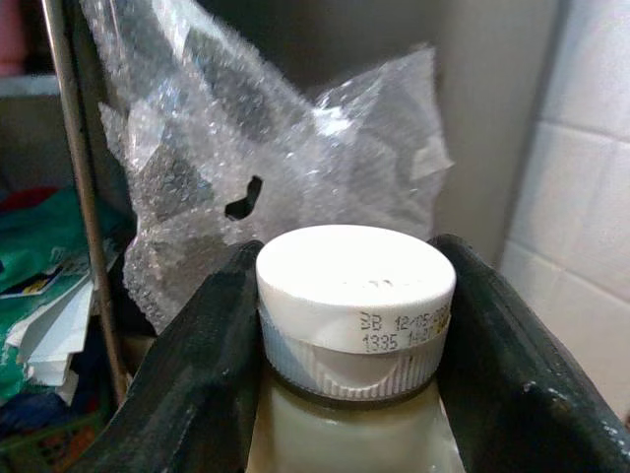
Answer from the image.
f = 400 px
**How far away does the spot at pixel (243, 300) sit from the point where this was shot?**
6.8 cm.

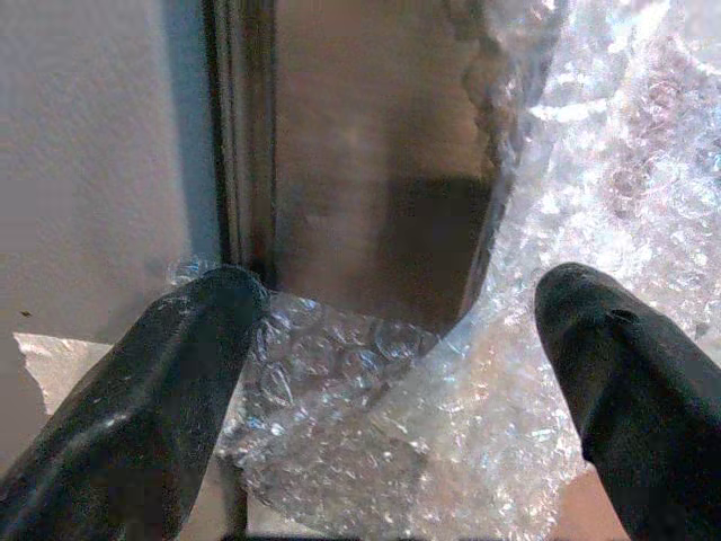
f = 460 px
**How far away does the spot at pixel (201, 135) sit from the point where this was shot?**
8.8 cm.

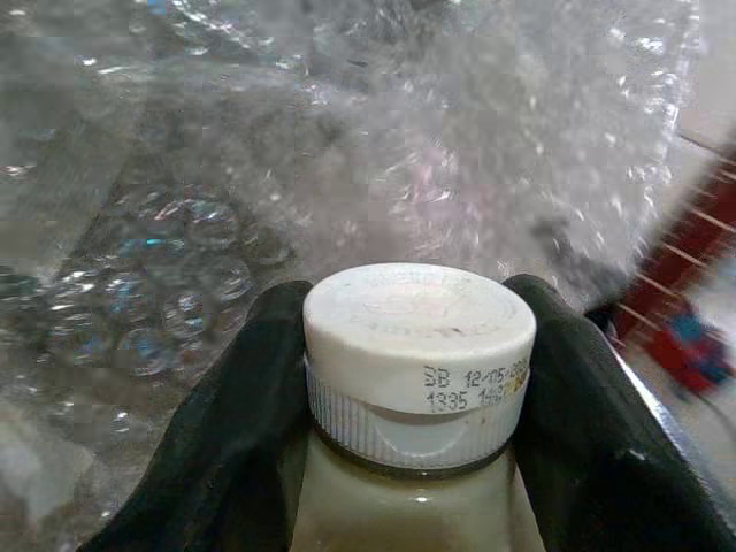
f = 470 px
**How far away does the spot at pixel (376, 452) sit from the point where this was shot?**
6.4 cm.

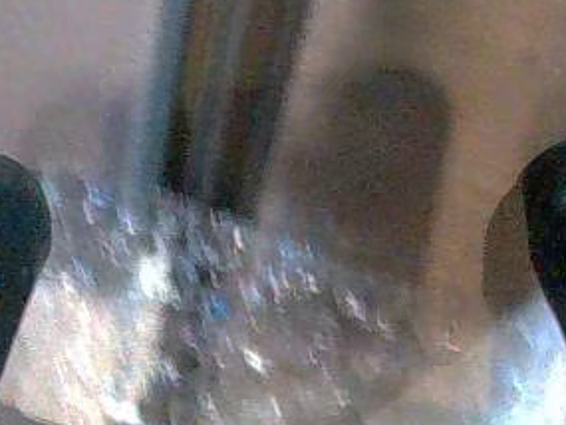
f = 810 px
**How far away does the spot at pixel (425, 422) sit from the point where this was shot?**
12.8 cm.

